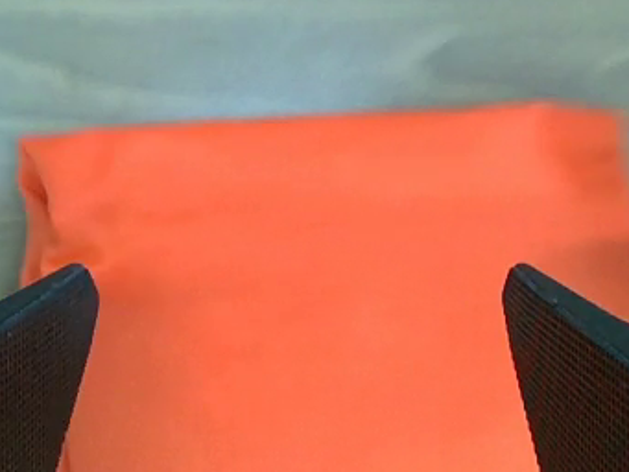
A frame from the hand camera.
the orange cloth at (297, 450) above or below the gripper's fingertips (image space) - below
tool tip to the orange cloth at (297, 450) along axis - 1.1cm
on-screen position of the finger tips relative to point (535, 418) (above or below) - above
